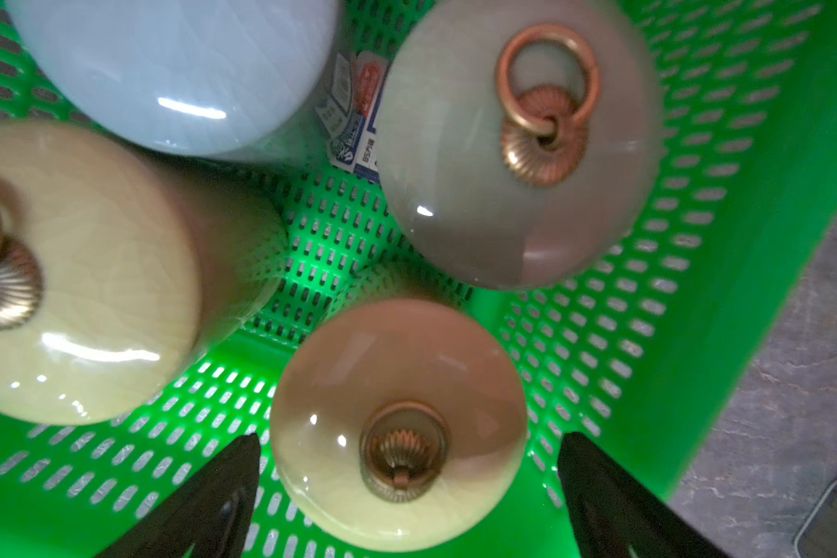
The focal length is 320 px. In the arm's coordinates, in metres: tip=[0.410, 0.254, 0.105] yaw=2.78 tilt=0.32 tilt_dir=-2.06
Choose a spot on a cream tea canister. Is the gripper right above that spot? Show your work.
Cream tea canister: at (399, 422)
Where the gripper would land: (405, 455)
Gap right in the image ≈ -0.002 m
Gap up in the image ≈ 0.016 m
Image right, in the arm's axes = (cos(yaw), sin(yaw)) = (cos(2.78), sin(2.78)) = (-0.935, 0.354)
Image up, in the arm's axes = (-sin(yaw), cos(yaw)) = (-0.354, -0.935)
Move = gap right × image right + gap up × image up = -0.002 × (-0.935, 0.354) + 0.016 × (-0.354, -0.935) = (-0.004, -0.016) m
New position = tip + move = (0.410, 0.254) + (-0.004, -0.016) = (0.406, 0.238) m
Distance to move = √((-0.004)² + (-0.016)²) = 0.016 m
Lined up (within 0.02 m)? 0.016 < 0.02, so yes
